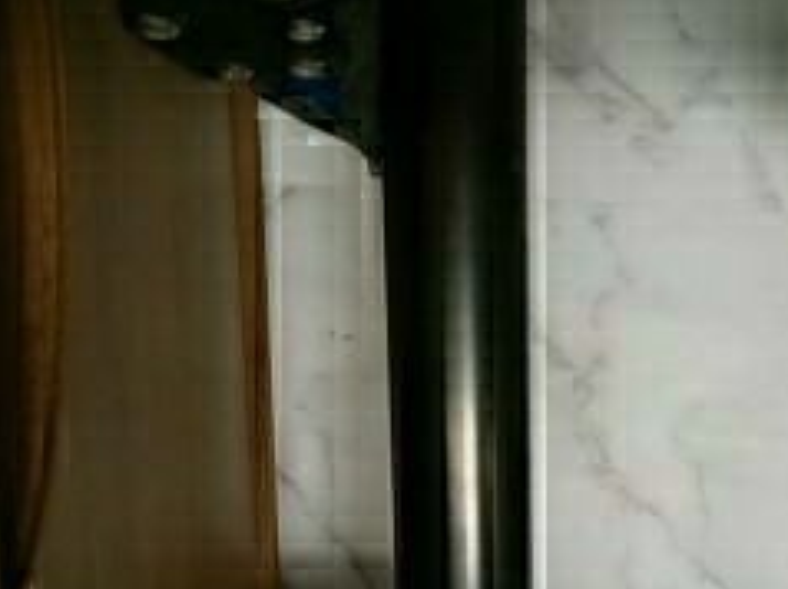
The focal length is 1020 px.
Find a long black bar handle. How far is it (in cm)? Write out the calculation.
Location: (458, 385)
Edge pixels: (392, 384), (524, 380)
Apparent span = √((524 - 392)² + (384 - 380)²) = 132 px
Real span ≈ 2.0 cm
Depth = focal length · real span / apparent span = 1020 · 2.0 / 132 = 15.5 cm
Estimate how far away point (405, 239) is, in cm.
14.8
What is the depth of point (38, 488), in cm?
12.3
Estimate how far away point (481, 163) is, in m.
0.146
